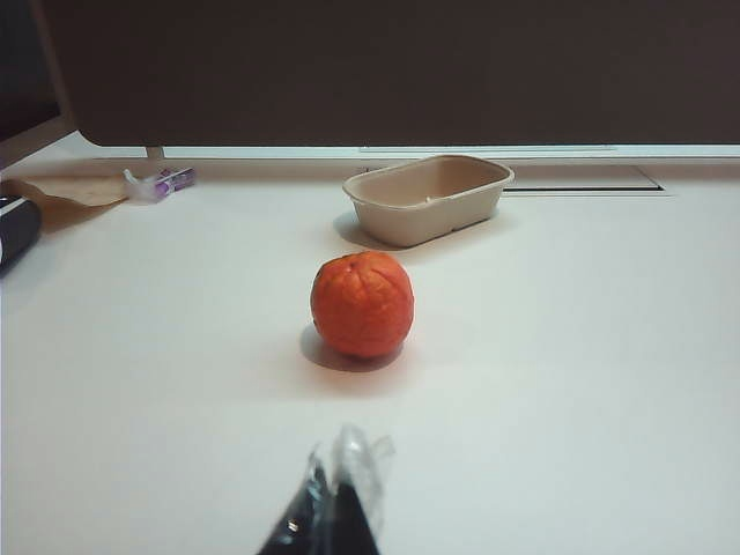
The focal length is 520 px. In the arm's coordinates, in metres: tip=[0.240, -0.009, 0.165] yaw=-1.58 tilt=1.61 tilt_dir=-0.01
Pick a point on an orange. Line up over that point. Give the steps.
Orange: at (361, 294)
Where the gripper would land: below the image
Error right in the image ≈ -0.006 m
Error up in the image ≈ 0.218 m
Image right, in the arm's axes = (cos(yaw), sin(yaw)) = (cos(-1.58), sin(-1.58)) = (-0.009, -1.000)
Image up, in the arm's axes = (-sin(yaw), cos(yaw)) = (1.000, -0.009)
Move = error right * image right + error up * image up = -0.006 * (-0.009, -1.000) + 0.218 * (1.000, -0.009) = (0.218, 0.004) m
Goal = tip + move = (0.240, -0.009) + (0.218, 0.004) = (0.458, -0.005) m
Distance to move = sqrt(0.218^2 + 0.004^2) = 0.218 m
Lined up before moving (within 0.02 m)? 0.218 >= 0.02, so no
